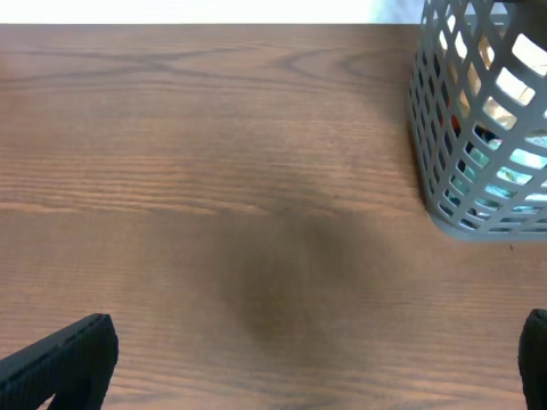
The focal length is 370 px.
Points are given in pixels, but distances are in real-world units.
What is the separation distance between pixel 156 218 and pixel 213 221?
6.5 centimetres

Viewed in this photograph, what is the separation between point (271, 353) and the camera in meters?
0.340

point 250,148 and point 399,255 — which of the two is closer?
point 399,255

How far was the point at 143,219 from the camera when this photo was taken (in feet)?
1.380

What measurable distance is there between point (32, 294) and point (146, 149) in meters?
0.202

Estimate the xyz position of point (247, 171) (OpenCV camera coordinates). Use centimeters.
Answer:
(-3.0, -4.0, 44.7)

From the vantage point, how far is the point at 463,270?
0.369 meters

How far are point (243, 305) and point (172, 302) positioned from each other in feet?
0.231

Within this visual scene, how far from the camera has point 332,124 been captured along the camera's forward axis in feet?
1.574

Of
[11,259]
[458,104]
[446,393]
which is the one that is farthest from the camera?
[11,259]

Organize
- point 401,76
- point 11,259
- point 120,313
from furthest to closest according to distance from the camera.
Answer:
point 401,76, point 11,259, point 120,313

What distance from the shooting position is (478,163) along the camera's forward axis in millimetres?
274

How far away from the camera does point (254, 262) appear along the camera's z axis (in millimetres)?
387

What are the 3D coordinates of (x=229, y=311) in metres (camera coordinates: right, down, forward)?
(-0.042, 0.104, 0.362)

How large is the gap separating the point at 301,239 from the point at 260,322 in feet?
0.317

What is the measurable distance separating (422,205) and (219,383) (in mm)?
280

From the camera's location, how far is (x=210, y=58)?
1.829 feet

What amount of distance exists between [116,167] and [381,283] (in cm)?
33.7

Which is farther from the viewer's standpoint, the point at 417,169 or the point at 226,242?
the point at 417,169

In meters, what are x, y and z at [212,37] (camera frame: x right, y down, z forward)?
(-0.096, -0.264, 0.584)

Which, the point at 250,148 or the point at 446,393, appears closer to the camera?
the point at 446,393

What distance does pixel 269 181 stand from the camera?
0.439 metres

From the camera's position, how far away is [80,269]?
0.394 m
